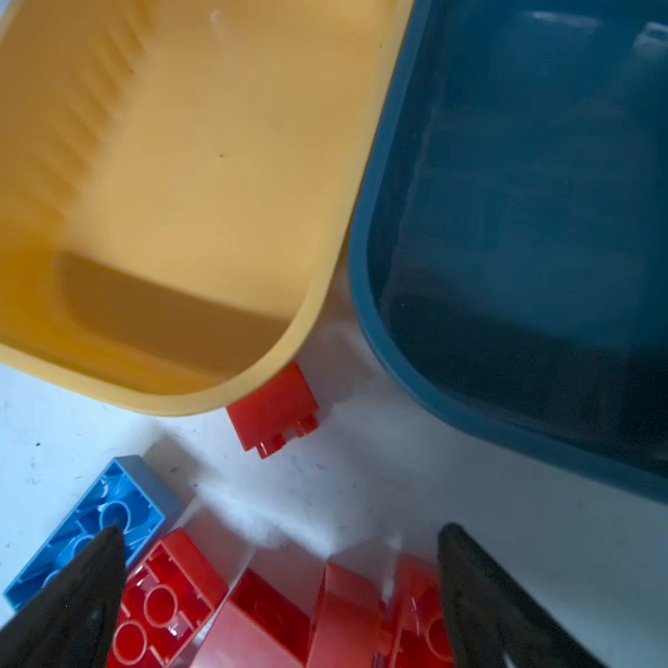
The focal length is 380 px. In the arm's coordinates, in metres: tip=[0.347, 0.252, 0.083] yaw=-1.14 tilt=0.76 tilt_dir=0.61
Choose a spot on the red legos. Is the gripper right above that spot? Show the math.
Red legos: at (166, 601)
Where the gripper would land: (306, 501)
Error right in the picture ≈ -0.051 m
Error up in the picture ≈ -0.030 m
Picture right, in the arm's axes = (cos(yaw), sin(yaw)) = (cos(-1.14), sin(-1.14)) = (0.418, -0.909)
Picture up, in the arm's axes = (-sin(yaw), cos(yaw)) = (0.909, 0.418)
Move = error right * picture right + error up * picture up = -0.051 * (0.418, -0.909) + (-0.030) * (0.909, 0.418) = (-0.049, 0.034) m
New position = tip + move = (0.347, 0.252) + (-0.049, 0.034) = (0.298, 0.286) m
Length of the move = sqrt((-0.049)^2 + 0.034^2) = 0.060 m
Lined up (within 0.02 m)? 0.060 >= 0.02, so no
